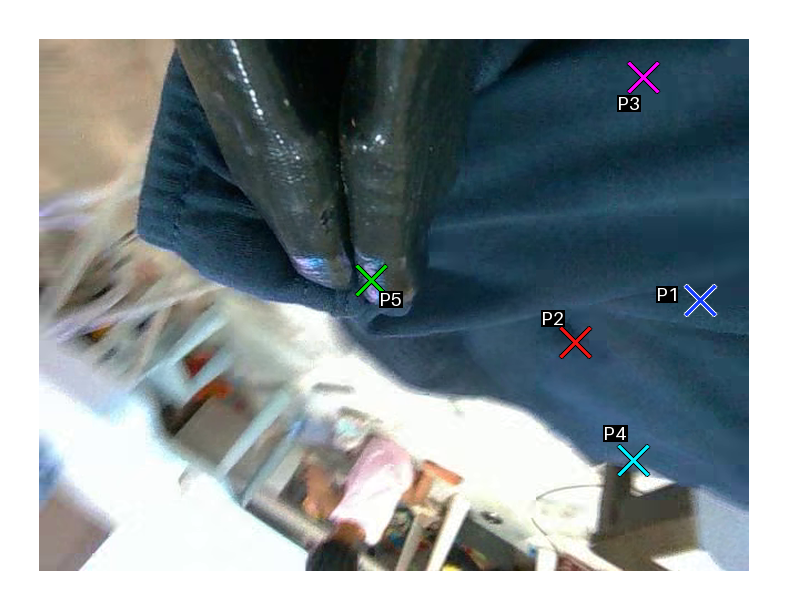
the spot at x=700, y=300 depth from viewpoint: 91 mm
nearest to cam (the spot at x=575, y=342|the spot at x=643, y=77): The spot at x=643, y=77
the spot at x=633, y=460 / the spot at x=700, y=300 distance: 78 mm
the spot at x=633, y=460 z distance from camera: 146 mm
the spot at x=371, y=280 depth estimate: 76 mm
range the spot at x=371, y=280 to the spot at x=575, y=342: 78 mm
